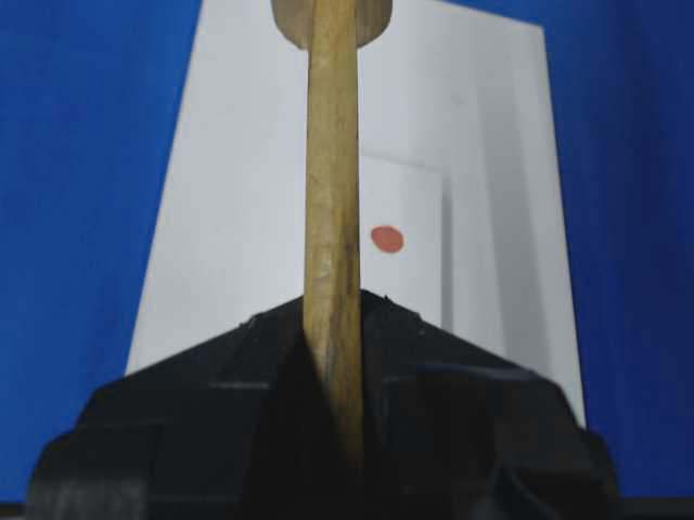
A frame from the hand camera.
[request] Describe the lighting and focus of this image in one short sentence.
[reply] The lighting is dim and fairly even, and the image is slightly soft.
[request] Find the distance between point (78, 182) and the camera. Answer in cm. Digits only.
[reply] 33.6
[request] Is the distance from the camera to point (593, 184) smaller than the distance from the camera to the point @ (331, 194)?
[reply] nope
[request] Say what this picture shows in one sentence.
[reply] A dark gripper at the bottom of the view holds a long yellowish-brown stick-like object over a white, panel-like surface with a red spot, set against a blue background.
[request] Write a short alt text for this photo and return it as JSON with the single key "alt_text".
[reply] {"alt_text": "A yellowish-brown stick-like object held upright by a black gripper, above a white board with a small red spot on a blue surface"}
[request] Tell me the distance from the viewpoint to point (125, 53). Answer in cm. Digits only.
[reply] 37.5
